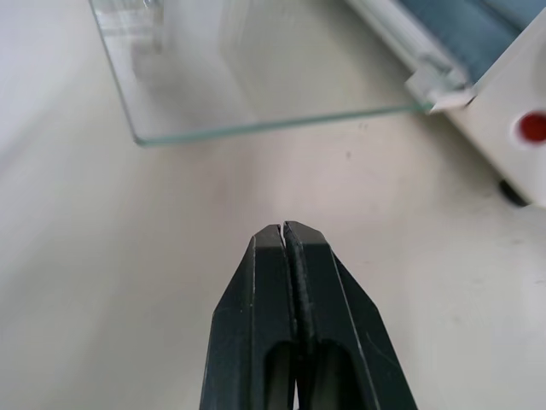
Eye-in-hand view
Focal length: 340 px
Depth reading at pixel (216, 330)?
6.0 cm.
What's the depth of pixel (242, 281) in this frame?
6.8 cm.
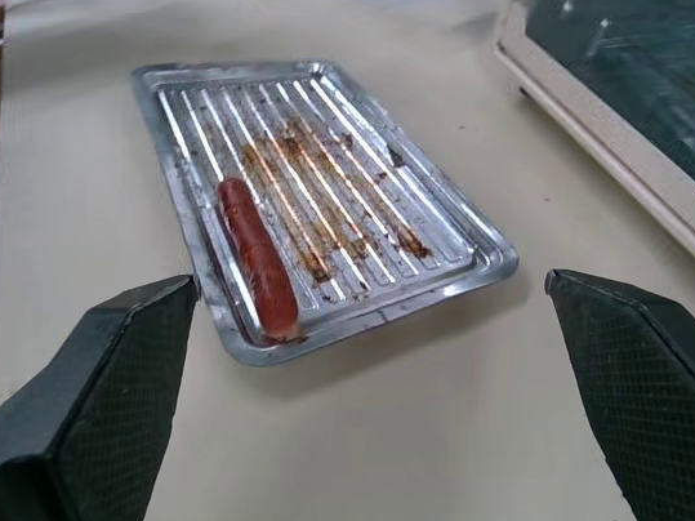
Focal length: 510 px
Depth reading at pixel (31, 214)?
25.3 cm.
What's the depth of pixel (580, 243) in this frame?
26.3 cm.
